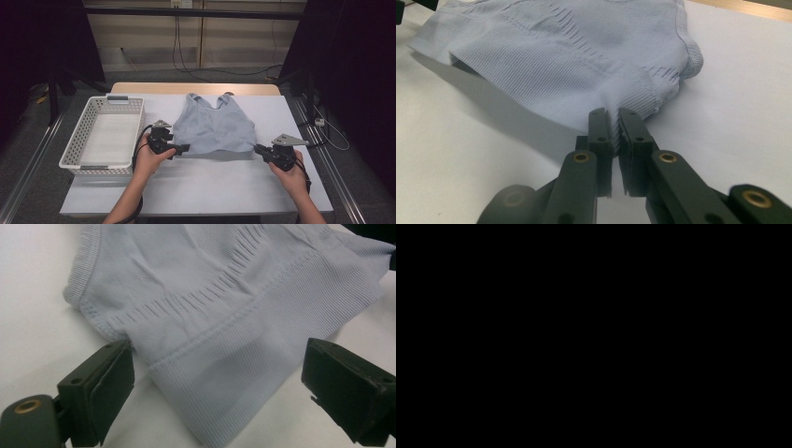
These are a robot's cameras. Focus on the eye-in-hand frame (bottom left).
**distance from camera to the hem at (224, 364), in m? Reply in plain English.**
The depth of the hem at (224, 364) is 0.113 m.

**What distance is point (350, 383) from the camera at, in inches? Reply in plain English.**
From the viewpoint of this photo, point (350, 383) is 2.8 in away.

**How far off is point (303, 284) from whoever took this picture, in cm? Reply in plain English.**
Measured from the camera, point (303, 284) is 17.8 cm away.

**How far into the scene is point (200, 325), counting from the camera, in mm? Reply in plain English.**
The z-distance from the camera to point (200, 325) is 116 mm.

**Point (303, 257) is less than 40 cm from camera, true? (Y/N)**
Y

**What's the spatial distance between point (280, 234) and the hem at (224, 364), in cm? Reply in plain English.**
The vector from point (280, 234) to the hem at (224, 364) has a length of 15.9 cm.

